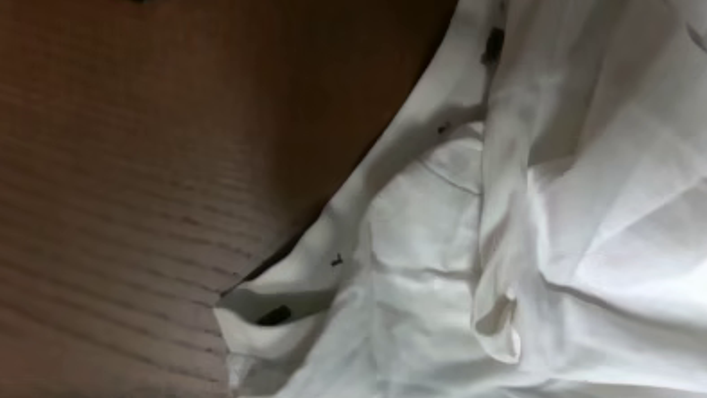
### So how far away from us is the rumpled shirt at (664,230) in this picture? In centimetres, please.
approx. 18.7 cm

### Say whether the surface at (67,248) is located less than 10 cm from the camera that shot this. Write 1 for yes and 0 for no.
0

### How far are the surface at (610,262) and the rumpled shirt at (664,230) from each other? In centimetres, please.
approx. 2.0 cm

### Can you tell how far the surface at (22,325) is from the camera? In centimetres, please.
approx. 20.1 cm

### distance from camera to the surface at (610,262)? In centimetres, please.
approx. 19.1 cm

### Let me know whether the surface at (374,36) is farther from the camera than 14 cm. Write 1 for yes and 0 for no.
1

